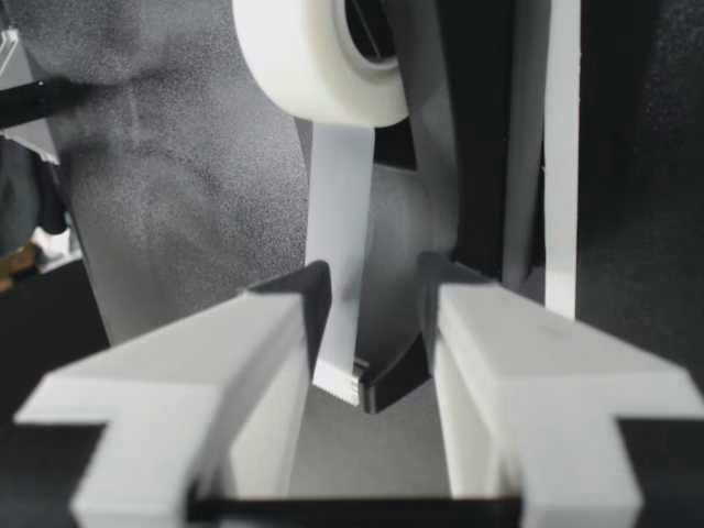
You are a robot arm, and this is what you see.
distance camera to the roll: 0.133 metres
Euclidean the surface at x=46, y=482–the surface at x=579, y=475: 0.042 metres
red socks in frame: no
